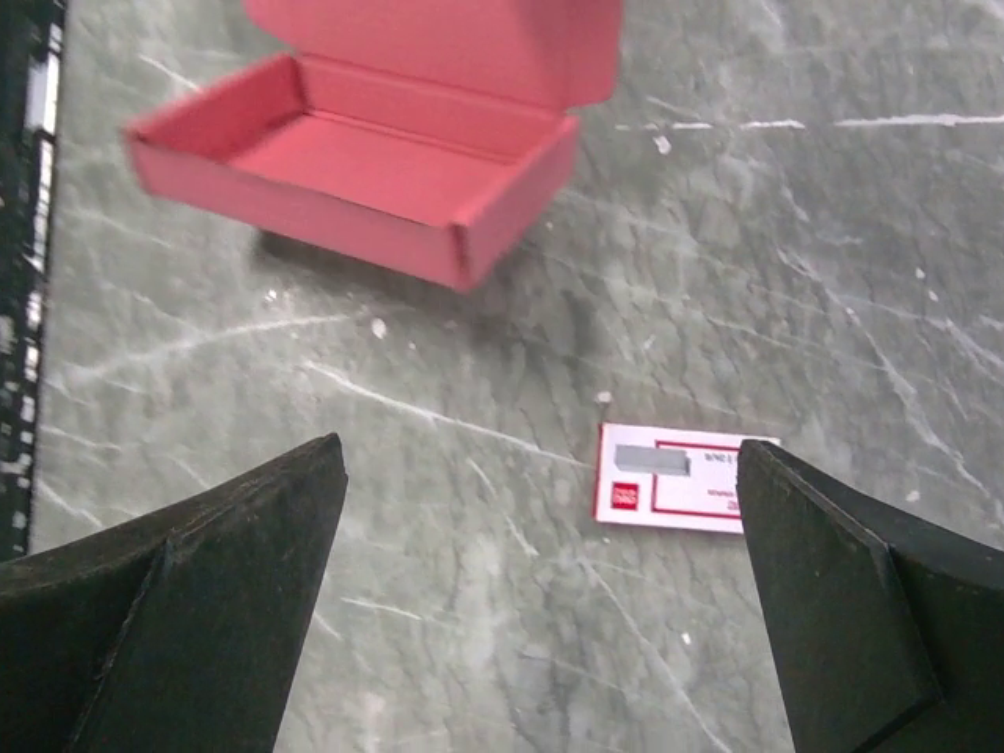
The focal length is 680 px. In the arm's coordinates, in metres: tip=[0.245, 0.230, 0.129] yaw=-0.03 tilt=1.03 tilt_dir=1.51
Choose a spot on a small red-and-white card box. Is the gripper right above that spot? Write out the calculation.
Small red-and-white card box: at (667, 469)
Going straight down, the gripper lands at: (539, 470)
Error right in the picture ≈ 0.048 m
Error up in the picture ≈ -0.001 m
Picture right, in the arm's axes = (cos(yaw), sin(yaw)) = (cos(-0.03), sin(-0.03)) = (1.000, -0.030)
Picture up, in the arm's axes = (-sin(yaw), cos(yaw)) = (0.030, 1.000)
Move = error right · picture right + error up · picture up = 0.048 · (1.000, -0.030) + (-0.001) · (0.030, 1.000) = (0.048, -0.002) m
Goal = tip + move = (0.245, 0.230) + (0.048, -0.002) = (0.293, 0.228) m
Distance to move = √(0.048² + (-0.002)²) = 0.048 m
Lined up (within 0.02 m)? 0.048 ≥ 0.02, so no
